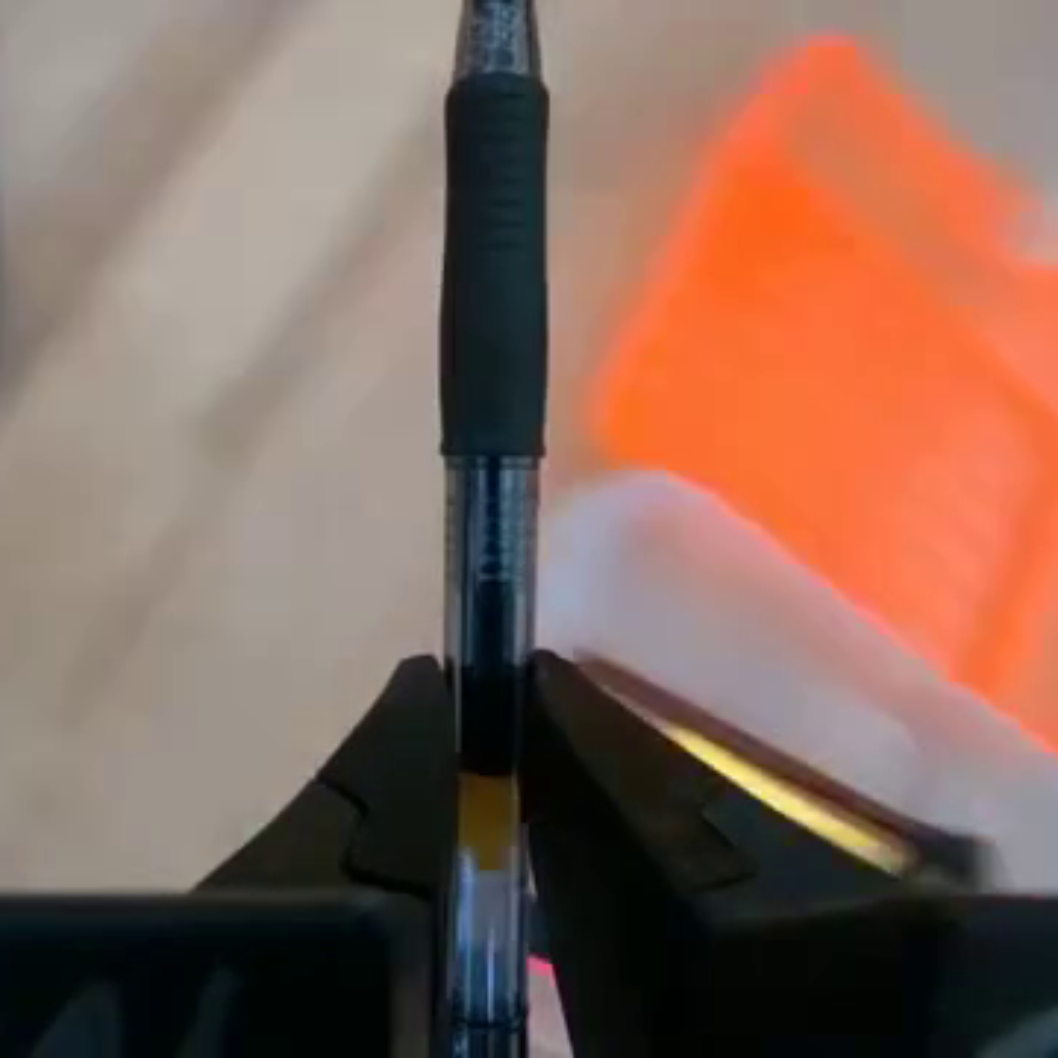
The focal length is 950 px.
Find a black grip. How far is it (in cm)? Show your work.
Location: (492, 377)
Opposite edges: (495, 74), (495, 454)
Apparent size = 454 - 74 = 380 px
True size: about 3.5 cm
Depth = focal length * true size / apparent size = 950 * 3.5 / 380 = 8.8 cm
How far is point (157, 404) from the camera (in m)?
0.208
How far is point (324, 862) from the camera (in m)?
0.061
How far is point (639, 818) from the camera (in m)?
0.067
